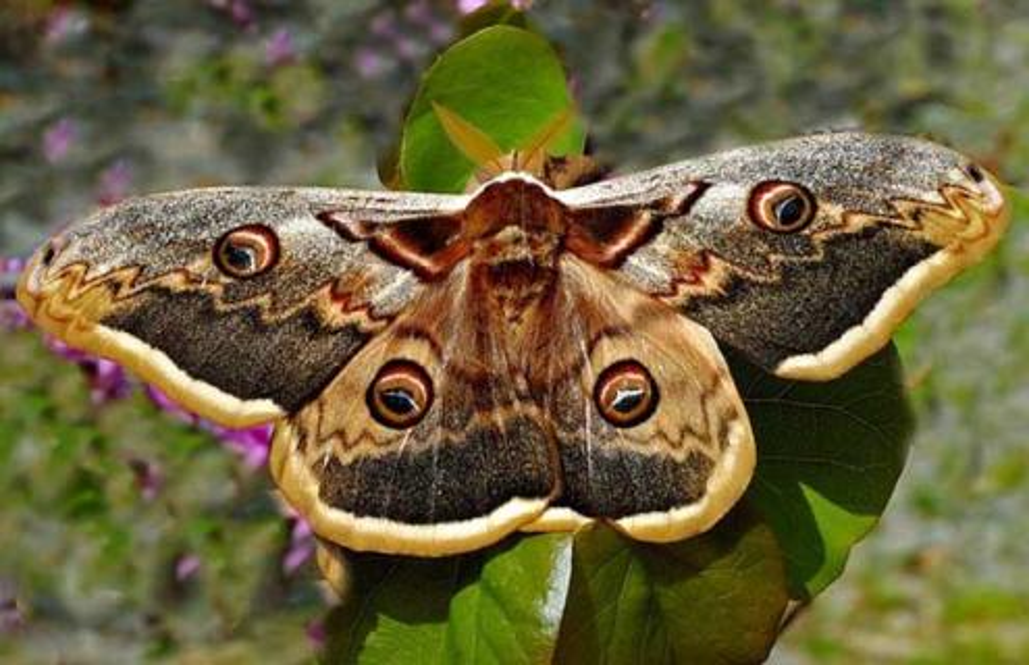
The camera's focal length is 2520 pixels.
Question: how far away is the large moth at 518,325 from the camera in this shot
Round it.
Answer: 34 cm.

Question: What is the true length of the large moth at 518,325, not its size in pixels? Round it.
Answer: 13 cm.

